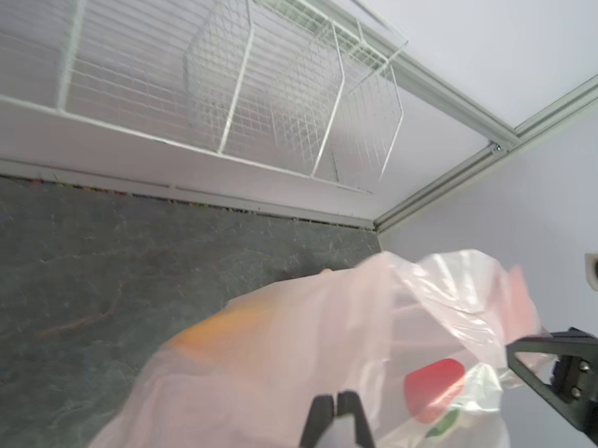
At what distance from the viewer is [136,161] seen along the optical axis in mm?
585

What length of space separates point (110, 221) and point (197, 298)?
16.7cm

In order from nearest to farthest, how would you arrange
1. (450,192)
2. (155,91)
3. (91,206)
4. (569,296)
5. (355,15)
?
(355,15) → (155,91) → (91,206) → (569,296) → (450,192)

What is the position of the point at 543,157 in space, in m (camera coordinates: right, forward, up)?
(0.507, 0.698, 0.129)

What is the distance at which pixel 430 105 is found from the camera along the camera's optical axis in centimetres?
60.6

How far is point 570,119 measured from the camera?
663 mm

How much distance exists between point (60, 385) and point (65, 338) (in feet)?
0.164

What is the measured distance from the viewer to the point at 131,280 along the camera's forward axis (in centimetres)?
54.1

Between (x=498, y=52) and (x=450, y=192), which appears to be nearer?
(x=498, y=52)

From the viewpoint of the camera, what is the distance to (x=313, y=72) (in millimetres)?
494

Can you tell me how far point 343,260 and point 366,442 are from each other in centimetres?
74.7

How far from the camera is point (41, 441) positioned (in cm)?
41.8

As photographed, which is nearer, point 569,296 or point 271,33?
point 271,33

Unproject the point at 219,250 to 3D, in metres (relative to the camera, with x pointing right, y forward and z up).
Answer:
(-0.136, 0.648, -0.042)

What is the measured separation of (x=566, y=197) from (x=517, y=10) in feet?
1.261

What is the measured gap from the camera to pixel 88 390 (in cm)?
46.0

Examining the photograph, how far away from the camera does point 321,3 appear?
38.6cm

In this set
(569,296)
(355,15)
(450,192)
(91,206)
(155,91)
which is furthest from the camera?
(450,192)

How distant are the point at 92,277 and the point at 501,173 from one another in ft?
2.582

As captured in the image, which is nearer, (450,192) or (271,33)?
(271,33)

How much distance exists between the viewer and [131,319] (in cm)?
51.9

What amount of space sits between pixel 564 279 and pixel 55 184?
2.876 feet

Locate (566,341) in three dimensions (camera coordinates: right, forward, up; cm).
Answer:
(22.0, 27.8, -9.0)
